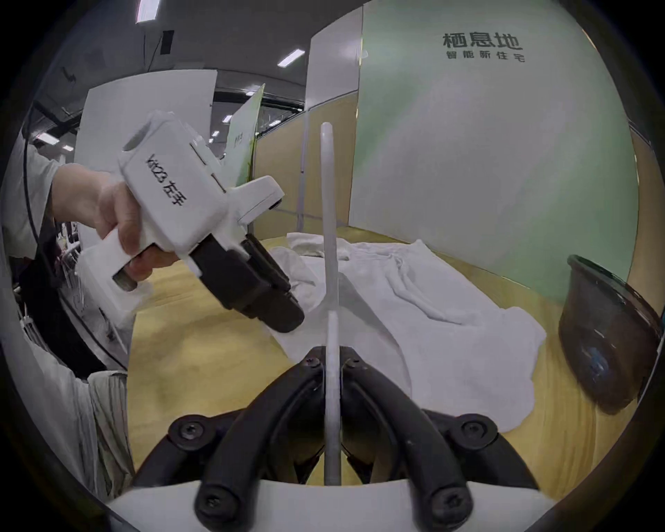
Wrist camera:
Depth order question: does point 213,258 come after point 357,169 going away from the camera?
no
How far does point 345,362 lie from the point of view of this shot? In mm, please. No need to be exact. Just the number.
87
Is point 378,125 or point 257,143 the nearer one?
point 378,125
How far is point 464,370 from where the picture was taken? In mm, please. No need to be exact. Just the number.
181
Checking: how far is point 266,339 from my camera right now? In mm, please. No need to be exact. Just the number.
236
